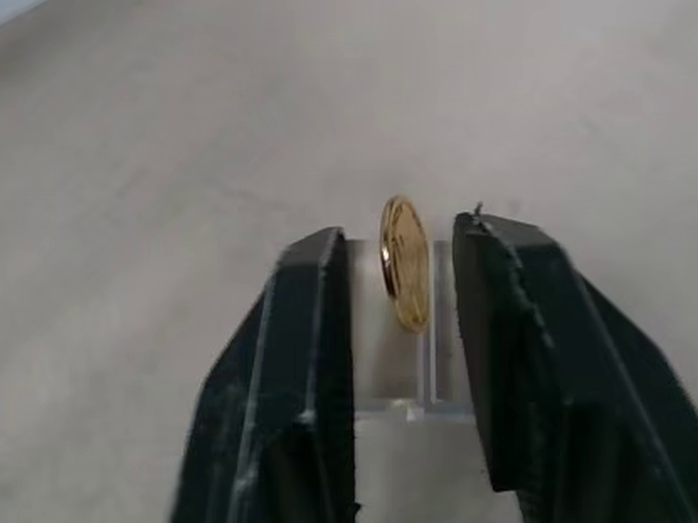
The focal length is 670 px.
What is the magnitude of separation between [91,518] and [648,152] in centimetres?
13.8

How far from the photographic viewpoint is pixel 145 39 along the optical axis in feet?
0.55

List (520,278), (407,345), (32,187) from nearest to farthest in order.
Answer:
1. (520,278)
2. (407,345)
3. (32,187)

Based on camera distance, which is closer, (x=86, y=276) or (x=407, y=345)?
(x=407, y=345)

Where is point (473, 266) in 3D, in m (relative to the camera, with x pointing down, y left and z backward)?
(0.001, -0.016, -0.088)

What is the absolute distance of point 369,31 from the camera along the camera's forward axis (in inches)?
6.63

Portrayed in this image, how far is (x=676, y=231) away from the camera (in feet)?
0.47

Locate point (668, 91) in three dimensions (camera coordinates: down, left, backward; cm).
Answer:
(-4.2, -7.8, -16.0)

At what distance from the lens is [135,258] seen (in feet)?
0.46

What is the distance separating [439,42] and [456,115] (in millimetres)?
23

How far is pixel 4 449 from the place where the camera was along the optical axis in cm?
12.4

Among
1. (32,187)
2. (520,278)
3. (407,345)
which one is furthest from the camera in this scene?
(32,187)

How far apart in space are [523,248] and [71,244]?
0.340ft

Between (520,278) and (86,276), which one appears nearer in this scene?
(520,278)

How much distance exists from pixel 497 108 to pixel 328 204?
48mm

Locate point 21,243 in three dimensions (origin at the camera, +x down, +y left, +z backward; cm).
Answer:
(-0.4, 7.1, -14.3)

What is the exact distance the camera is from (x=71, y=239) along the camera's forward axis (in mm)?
143

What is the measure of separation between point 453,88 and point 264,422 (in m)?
0.12

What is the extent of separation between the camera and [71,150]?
0.504 feet

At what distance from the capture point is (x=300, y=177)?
0.15 meters

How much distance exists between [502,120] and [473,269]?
78mm

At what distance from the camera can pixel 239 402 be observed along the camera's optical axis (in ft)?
0.22

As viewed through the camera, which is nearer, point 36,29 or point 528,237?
point 528,237
